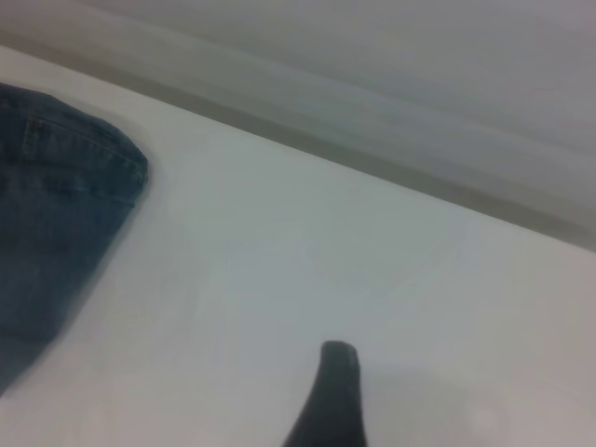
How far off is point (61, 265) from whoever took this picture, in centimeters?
53.2 centimeters
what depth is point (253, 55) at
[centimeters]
62.3 centimeters
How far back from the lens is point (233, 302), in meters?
0.565 meters
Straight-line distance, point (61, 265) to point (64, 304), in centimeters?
3.7 centimeters
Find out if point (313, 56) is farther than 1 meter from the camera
no
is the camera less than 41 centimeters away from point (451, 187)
no
